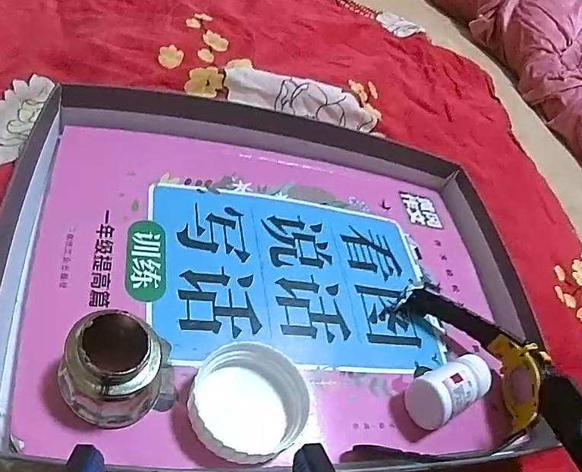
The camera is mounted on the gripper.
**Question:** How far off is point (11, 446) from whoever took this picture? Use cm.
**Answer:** about 13.9 centimeters

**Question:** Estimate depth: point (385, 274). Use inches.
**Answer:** about 11.0 inches

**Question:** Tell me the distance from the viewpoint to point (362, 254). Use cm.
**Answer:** about 28.3 centimeters

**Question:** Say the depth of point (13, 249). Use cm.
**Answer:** about 18.6 centimeters

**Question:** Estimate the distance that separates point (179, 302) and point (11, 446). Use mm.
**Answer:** about 101 millimeters

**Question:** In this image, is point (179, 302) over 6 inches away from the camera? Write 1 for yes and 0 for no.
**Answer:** 1

